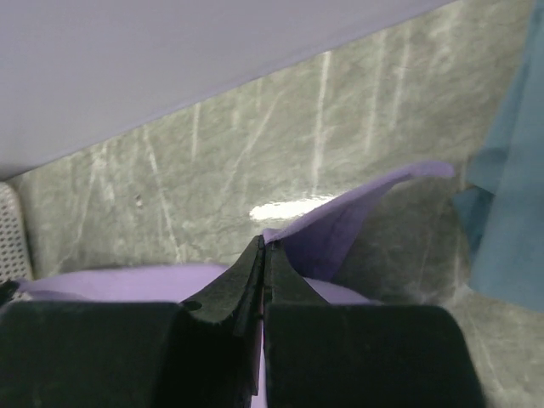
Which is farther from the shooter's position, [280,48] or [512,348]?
[280,48]

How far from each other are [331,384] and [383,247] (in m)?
0.244

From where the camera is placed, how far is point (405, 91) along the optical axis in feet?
0.793

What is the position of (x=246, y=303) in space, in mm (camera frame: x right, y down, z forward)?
(-8, 24, 80)

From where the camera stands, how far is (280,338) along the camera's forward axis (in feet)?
0.104

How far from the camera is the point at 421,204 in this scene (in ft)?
0.796

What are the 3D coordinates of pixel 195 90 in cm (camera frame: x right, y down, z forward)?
(-8.3, -11.1, 33.0)

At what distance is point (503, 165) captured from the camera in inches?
7.52

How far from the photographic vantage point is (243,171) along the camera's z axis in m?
0.327

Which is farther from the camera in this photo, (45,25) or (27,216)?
(27,216)

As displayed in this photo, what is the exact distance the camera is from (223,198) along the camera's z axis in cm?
34.4

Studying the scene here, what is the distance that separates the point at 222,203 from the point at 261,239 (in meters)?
0.212

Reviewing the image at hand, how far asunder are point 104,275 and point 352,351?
1.622ft

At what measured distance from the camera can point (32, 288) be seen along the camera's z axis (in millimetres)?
477

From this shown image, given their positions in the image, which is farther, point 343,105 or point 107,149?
point 107,149

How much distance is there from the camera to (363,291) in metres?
0.271

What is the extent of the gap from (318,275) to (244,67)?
19.1cm
